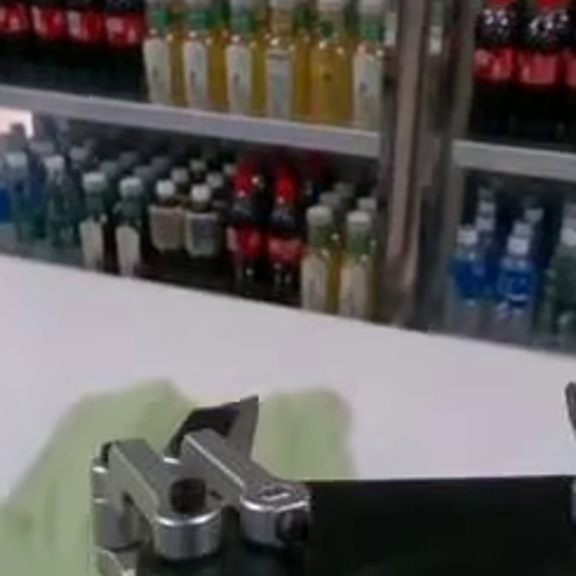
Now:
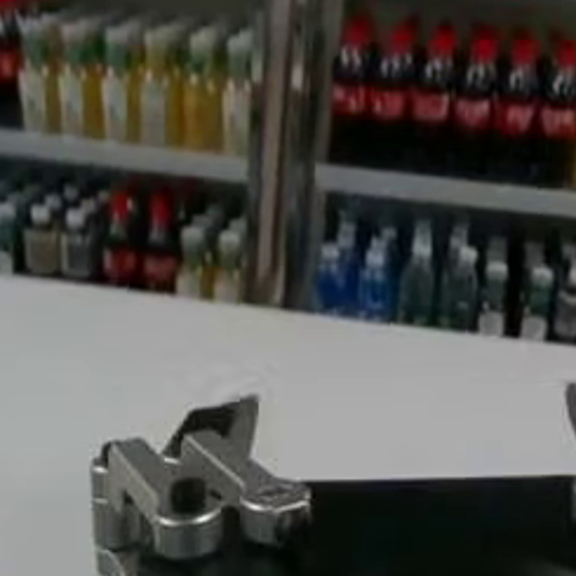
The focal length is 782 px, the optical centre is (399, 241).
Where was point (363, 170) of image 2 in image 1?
[507, 146]
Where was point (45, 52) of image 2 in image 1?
[169, 18]
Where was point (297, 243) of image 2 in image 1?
[431, 225]
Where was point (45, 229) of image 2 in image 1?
[171, 204]
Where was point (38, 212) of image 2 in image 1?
[164, 187]
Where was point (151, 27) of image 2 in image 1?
out of view
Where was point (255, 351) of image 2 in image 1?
[371, 388]
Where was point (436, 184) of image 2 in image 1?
out of view
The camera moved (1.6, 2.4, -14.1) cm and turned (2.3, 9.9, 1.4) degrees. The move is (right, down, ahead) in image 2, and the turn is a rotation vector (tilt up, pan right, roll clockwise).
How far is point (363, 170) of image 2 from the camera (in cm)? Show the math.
Same point in image 1: (507, 146)
Lens distortion: small
Corrected for the turn = (507, 146) rotated by (-2.3, -9.9, -1.4) degrees = (369, 178)
Parallax in y = 178 - 170 = 8 px, too small to triangulate
Estimated depth ~ 132.8 cm
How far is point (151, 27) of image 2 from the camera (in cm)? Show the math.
Same point in image 1: out of view, so can't triangulate
Estimated depth ~ 139.8 cm
